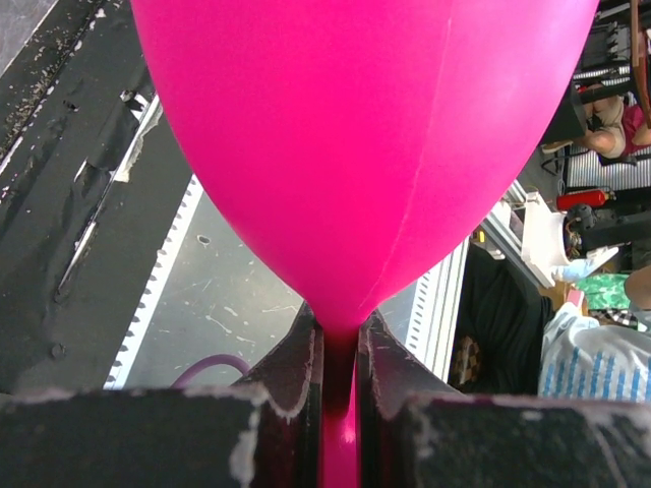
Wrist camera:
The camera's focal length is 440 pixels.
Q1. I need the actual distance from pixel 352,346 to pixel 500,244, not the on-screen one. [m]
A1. Around 0.790 meters, point to point.

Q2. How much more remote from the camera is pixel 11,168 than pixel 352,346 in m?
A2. 0.187 meters more distance.

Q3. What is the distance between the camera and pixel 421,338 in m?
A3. Roughly 0.612 meters from the viewpoint.

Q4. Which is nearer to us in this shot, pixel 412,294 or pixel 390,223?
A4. Pixel 390,223 is closer.

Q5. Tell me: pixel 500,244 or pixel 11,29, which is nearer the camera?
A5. Pixel 11,29 is nearer.

